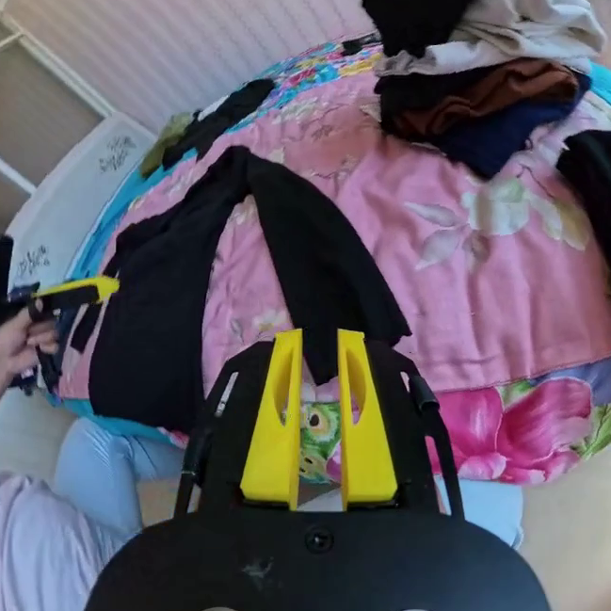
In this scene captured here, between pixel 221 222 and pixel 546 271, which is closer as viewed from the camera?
pixel 546 271

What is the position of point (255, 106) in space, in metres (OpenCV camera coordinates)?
(-0.212, -0.831, 0.934)

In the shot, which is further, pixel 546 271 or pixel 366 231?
pixel 366 231

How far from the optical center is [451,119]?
27.2 centimetres

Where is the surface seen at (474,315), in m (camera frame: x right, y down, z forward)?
(0.155, 0.007, 0.213)

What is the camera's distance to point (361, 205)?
0.322 meters

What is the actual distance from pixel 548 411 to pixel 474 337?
0.099 meters

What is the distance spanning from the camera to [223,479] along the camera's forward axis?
2.26 inches

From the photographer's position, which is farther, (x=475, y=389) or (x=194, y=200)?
(x=194, y=200)

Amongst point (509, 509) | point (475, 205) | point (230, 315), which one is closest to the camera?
point (509, 509)

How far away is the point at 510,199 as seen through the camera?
23.5 centimetres

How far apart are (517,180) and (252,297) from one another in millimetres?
369

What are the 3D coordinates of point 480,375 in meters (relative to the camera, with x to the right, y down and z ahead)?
(0.155, 0.059, 0.198)

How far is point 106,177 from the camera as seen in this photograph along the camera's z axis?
1.480m

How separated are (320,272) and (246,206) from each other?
10.54 inches

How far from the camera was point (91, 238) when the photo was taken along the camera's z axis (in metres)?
1.336

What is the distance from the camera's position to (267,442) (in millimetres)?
68

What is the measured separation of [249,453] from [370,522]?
0.121ft

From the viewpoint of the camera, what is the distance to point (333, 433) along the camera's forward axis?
0.242m

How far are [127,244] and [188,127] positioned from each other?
3.246ft

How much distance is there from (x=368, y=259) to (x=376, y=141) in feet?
0.851

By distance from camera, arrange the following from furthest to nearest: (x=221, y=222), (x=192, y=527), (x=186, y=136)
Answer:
1. (x=186, y=136)
2. (x=221, y=222)
3. (x=192, y=527)

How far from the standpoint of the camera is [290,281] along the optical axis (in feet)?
1.045
